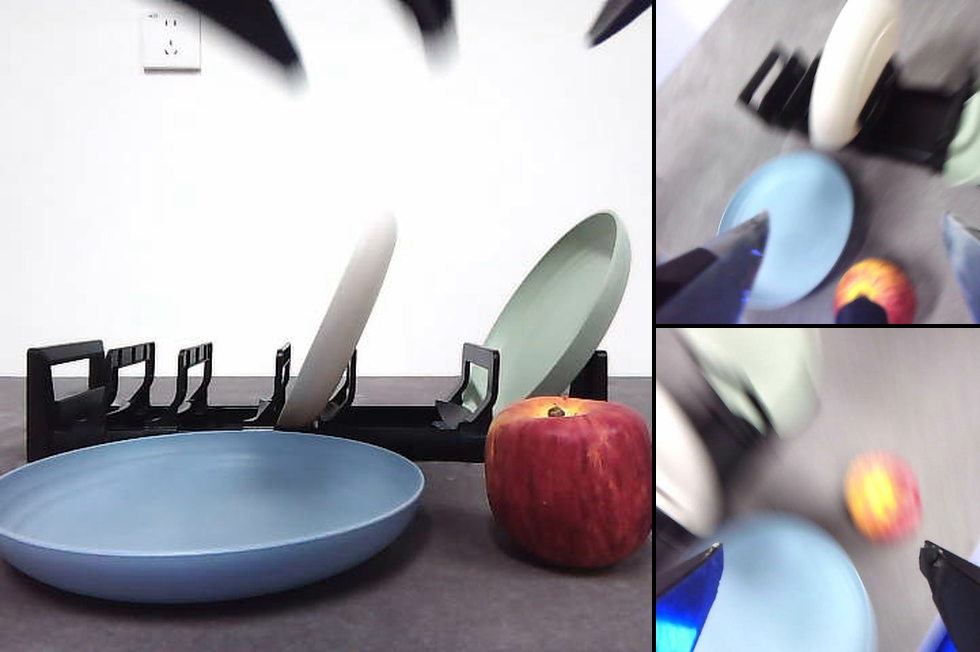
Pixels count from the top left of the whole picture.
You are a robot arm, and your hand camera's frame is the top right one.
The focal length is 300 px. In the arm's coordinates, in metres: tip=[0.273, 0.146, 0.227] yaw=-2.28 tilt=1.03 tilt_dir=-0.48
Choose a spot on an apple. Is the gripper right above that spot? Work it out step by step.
Apple: at (875, 291)
Where the gripper would land: (930, 308)
Gap right in the image ~ -0.037 m
Gap up in the image ~ 0.004 m
Image right, in the arm's axes = (cos(yaw), sin(yaw)) = (cos(-2.28), sin(-2.28)) = (-0.651, -0.759)
Image up, in the arm's axes = (-sin(yaw), cos(yaw)) = (0.759, -0.651)
Move = gap right * image right + gap up * image up = -0.037 * (-0.651, -0.759) + 0.004 * (0.759, -0.651) = (0.027, 0.025) m
New position = tip + move = (0.273, 0.146) + (0.027, 0.025) = (0.300, 0.171) m
Distance to move = sqrt(0.027**2 + 0.025**2) = 0.037 m
Lined up (within 0.02 m)? 0.037 >= 0.02, so no
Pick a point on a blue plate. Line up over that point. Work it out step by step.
Blue plate: at (794, 219)
Where the gripper would land: (930, 308)
Gap right in the image ~ -0.163 m
Gap up in the image ~ 0.115 m
Image right, in the arm's axes = (cos(yaw), sin(yaw)) = (cos(-2.28), sin(-2.28)) = (-0.651, -0.759)
Image up, in the arm's axes = (-sin(yaw), cos(yaw)) = (0.759, -0.651)
Move = gap right * image right + gap up * image up = -0.163 * (-0.651, -0.759) + 0.115 * (0.759, -0.651) = (0.193, 0.049) m
New position = tip + move = (0.273, 0.146) + (0.193, 0.049) = (0.466, 0.195) m
Distance to move = sqrt(0.193**2 + 0.049**2) = 0.199 m
Lined up before moving (within 0.02 m)? 0.199 >= 0.02, so no
